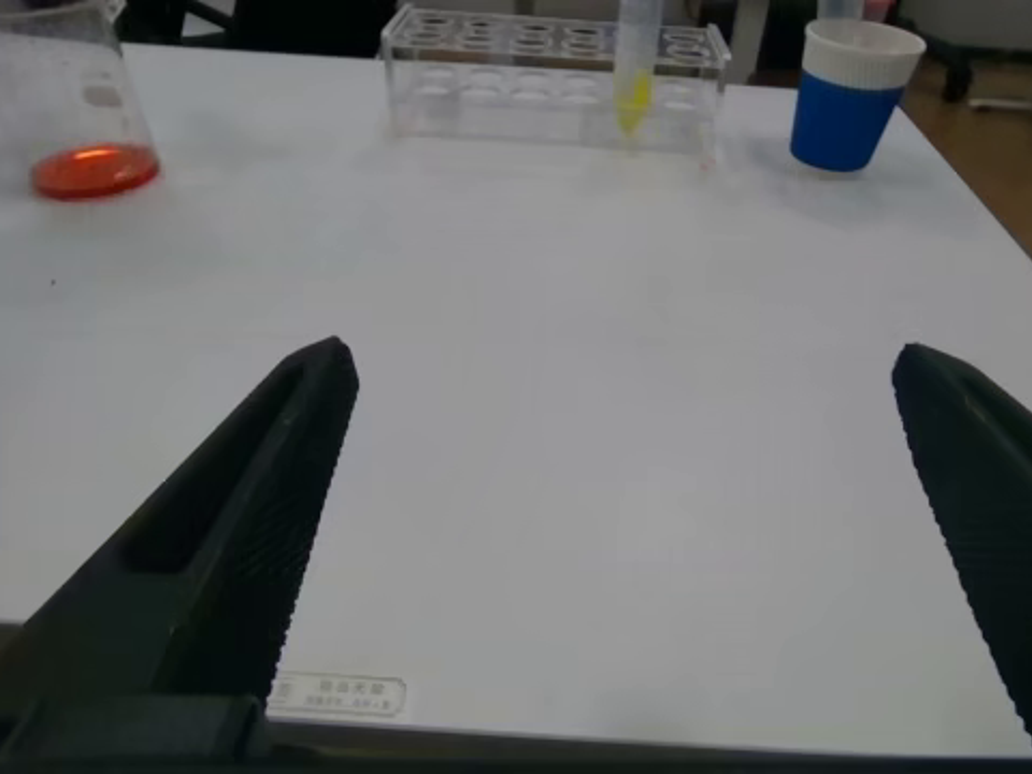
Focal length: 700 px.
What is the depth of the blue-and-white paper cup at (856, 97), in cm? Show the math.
Actual size ≈ 6.5 cm
Endpoints: (800, 89), (898, 103)
Apparent size = √((898 - 800)² + (103 - 89)²) = 99 px
Distance = focal length × actual size / apparent size = 700 × 6.5 / 99 = 46.0 cm
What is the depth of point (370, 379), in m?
0.324
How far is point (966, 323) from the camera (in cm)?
38.4
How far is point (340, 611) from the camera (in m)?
0.238
